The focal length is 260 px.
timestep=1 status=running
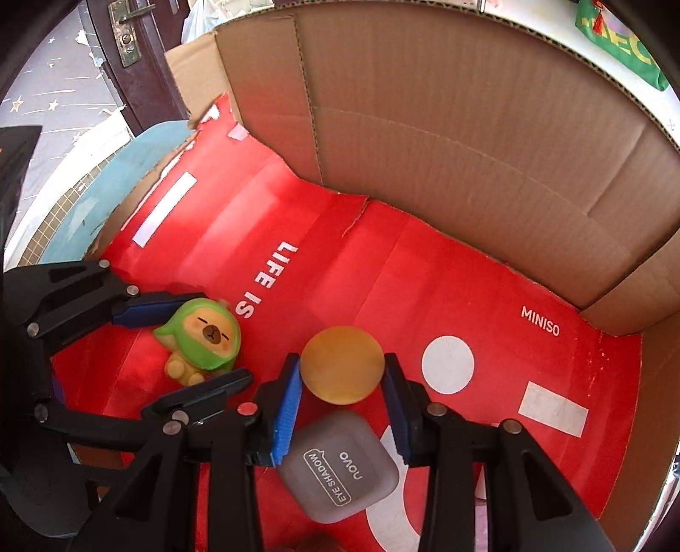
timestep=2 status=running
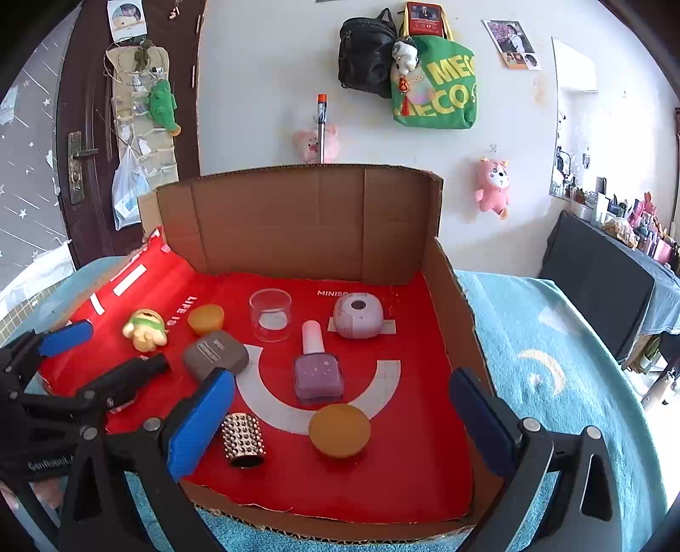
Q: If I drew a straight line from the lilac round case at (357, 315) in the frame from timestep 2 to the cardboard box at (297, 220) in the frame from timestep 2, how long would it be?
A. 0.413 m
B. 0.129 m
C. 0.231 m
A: B
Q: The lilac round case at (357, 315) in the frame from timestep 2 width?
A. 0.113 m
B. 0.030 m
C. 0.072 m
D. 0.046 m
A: D
